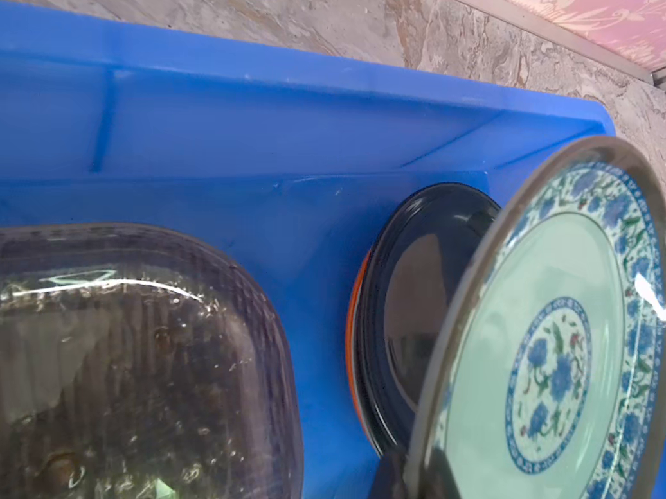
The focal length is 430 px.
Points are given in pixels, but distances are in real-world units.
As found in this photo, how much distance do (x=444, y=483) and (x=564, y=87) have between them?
42.0 cm

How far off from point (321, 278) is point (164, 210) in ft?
0.256

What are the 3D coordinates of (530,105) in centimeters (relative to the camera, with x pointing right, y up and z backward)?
(9.6, 6.5, -19.2)

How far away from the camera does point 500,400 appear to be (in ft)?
0.391

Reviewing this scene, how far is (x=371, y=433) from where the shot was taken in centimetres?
20.6

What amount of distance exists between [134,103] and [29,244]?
5.2 centimetres

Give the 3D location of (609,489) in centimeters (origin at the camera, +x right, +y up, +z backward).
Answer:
(10.5, -8.6, -15.2)

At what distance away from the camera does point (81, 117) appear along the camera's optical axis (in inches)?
5.43

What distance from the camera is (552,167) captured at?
0.094m

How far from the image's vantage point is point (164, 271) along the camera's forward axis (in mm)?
173

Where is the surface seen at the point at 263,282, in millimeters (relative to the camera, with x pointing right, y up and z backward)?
(-31, -14, -219)

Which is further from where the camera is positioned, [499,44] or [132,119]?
[499,44]

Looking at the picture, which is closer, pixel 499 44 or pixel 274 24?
pixel 274 24

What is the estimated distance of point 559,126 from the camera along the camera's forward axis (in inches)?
8.74

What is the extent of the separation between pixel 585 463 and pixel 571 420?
0.020m

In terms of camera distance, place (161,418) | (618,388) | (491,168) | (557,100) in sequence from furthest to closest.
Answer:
(491,168) → (557,100) → (161,418) → (618,388)

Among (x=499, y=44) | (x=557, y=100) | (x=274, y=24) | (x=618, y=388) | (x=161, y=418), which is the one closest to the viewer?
(x=618, y=388)

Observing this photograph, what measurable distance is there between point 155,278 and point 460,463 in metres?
0.121

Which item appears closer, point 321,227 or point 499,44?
point 321,227

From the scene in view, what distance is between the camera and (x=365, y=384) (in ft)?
0.668

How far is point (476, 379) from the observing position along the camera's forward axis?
4.36 inches

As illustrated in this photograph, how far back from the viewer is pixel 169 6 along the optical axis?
22.1 centimetres

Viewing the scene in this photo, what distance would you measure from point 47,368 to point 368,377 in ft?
0.381
